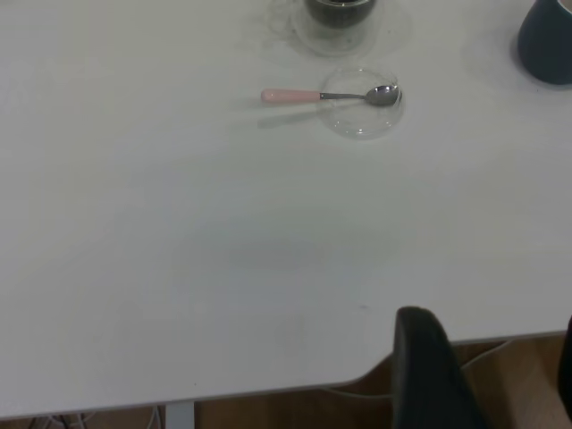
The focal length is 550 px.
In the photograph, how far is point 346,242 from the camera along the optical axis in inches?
19.58

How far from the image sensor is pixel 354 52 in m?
0.59

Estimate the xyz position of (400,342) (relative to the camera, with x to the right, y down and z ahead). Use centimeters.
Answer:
(2.2, 2.5, 11.1)

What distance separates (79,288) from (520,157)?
0.43 metres

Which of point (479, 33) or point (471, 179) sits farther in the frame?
point (479, 33)

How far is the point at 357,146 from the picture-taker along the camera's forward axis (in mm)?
541

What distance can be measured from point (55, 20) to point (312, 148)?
1.065 ft

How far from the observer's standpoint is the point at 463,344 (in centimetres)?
46.8

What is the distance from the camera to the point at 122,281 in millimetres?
479

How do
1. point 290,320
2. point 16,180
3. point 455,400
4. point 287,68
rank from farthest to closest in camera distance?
point 287,68 → point 16,180 → point 290,320 → point 455,400

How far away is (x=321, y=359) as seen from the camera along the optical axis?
0.45 meters

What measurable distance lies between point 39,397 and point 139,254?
0.451ft

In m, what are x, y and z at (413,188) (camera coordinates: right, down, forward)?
(0.115, -0.032, 0.522)

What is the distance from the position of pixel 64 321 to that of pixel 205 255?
0.13m

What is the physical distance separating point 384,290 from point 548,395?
90.6cm

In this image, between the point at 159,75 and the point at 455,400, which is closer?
the point at 455,400

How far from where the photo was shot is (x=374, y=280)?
482 mm

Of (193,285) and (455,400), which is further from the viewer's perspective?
(193,285)

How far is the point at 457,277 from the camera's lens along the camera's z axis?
0.48 meters

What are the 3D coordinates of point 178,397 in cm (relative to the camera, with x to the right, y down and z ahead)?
(-9.1, 14.1, 43.9)

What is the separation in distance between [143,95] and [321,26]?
199 mm

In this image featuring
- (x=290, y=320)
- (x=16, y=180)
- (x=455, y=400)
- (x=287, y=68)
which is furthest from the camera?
(x=287, y=68)

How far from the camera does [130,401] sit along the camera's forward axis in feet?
1.44
